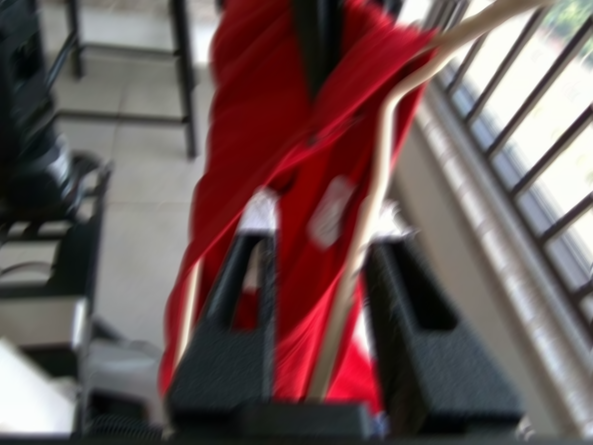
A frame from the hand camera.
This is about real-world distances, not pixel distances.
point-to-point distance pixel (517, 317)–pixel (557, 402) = 16 cm
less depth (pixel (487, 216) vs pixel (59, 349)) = pixel (59, 349)
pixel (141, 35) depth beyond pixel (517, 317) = 63 cm
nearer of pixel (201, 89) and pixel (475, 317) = pixel (475, 317)
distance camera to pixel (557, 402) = 69 cm
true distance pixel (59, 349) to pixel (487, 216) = 88 cm
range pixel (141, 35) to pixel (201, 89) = 27 cm
